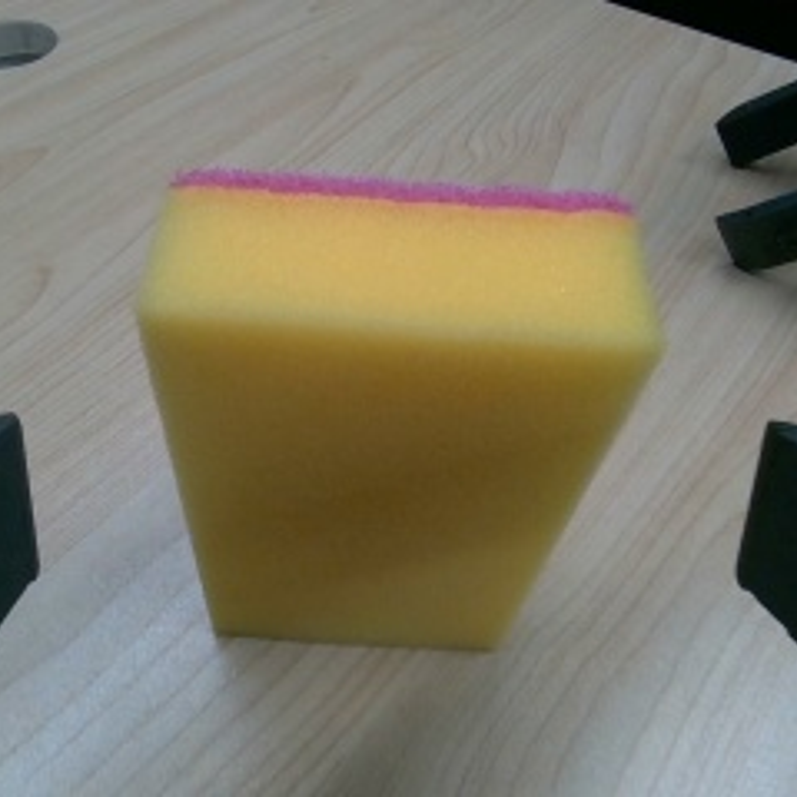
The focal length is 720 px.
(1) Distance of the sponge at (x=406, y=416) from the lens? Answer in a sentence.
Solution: The distance between the lens and the sponge at (x=406, y=416) is 105mm.
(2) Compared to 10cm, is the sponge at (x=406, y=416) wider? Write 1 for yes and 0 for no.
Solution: 0
